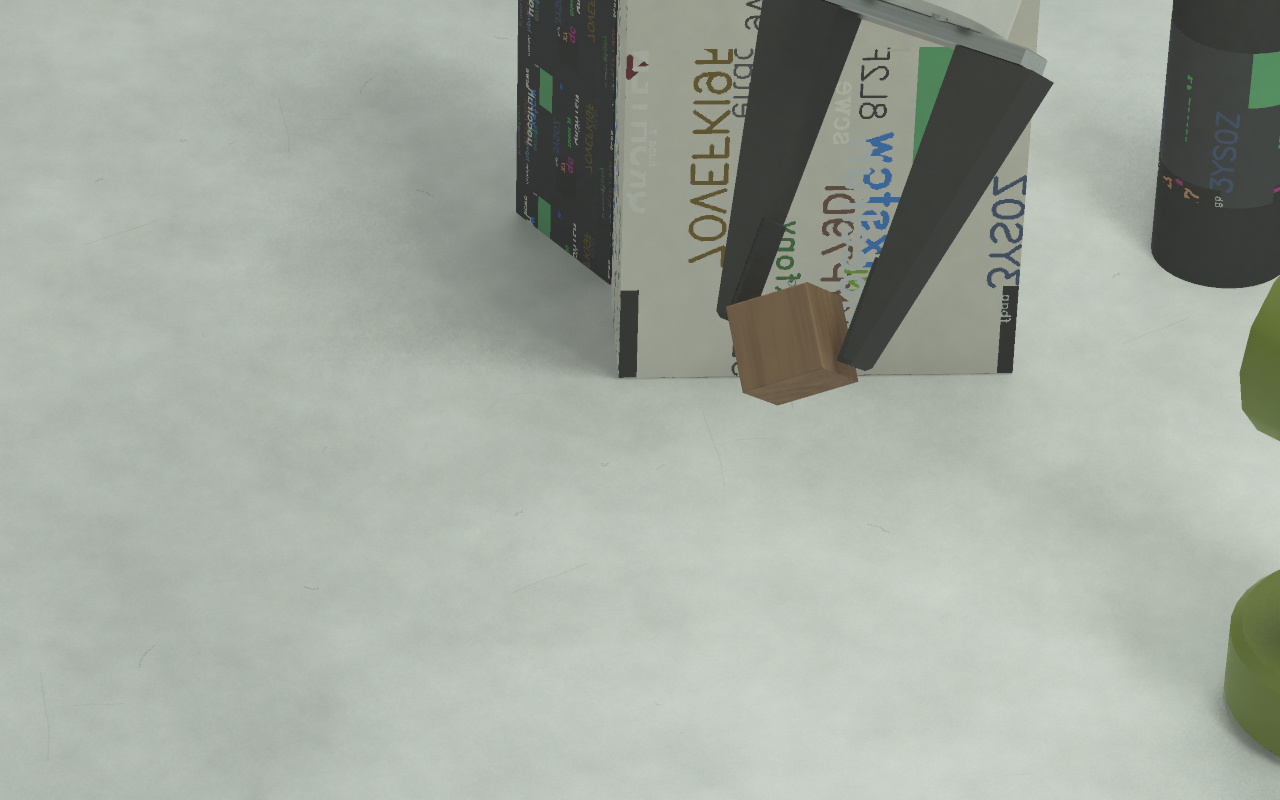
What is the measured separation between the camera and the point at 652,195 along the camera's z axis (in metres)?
2.06

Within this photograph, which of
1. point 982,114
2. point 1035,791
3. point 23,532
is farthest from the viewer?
point 23,532

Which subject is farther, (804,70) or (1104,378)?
(1104,378)

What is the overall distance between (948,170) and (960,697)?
44.1cm

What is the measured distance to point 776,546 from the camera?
2.01 meters

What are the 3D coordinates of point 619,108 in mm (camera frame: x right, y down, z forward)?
(-8, -119, 2074)

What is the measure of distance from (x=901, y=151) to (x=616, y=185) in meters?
0.13

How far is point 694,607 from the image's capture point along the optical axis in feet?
6.46

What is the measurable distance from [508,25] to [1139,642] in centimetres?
54.4

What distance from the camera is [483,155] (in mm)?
2257

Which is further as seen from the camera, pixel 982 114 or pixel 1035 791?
pixel 1035 791

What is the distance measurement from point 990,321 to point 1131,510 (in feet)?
0.38

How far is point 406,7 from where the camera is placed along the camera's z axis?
2.37 m

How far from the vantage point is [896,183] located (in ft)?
6.76

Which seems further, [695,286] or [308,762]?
[695,286]

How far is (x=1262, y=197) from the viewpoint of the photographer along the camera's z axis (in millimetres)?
2154

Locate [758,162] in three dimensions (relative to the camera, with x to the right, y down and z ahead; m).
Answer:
(0.036, -0.073, 1.552)

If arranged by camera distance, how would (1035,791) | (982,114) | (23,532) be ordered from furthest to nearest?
(23,532)
(1035,791)
(982,114)

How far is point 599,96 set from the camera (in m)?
2.13

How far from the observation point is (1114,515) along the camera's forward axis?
2.03m

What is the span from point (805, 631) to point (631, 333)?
191 millimetres

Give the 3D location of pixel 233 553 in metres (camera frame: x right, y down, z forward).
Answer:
(-0.160, 0.060, 1.994)

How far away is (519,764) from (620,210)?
11.38 inches
